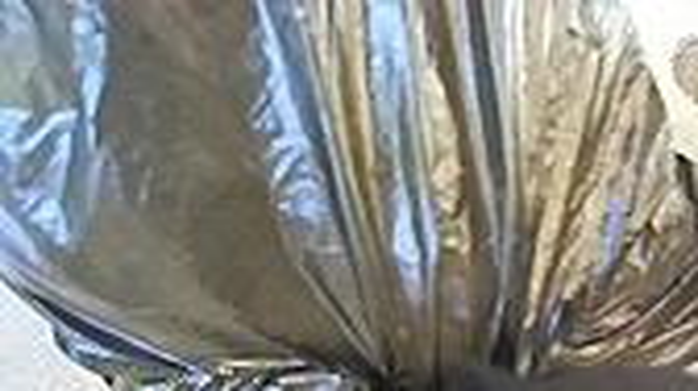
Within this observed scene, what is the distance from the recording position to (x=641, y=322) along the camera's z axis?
132 mm

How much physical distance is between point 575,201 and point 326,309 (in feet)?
0.297

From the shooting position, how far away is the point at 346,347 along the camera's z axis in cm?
13.1

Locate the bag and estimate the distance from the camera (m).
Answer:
[313,176], 0.125 m

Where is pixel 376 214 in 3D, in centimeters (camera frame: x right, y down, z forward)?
(0.9, 0.6, 12.2)

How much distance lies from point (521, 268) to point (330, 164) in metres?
0.069

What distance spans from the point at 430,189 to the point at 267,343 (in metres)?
0.083

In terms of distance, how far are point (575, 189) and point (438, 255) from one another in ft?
0.168

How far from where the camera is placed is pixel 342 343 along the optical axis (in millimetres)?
131

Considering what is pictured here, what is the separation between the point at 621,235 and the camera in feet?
0.416

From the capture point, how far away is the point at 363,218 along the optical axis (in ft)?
0.400

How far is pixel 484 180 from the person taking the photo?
120mm

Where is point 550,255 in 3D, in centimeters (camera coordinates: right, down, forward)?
(6.5, 1.9, 12.1)

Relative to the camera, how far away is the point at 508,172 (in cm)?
12.0

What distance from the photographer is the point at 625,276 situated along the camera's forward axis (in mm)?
129
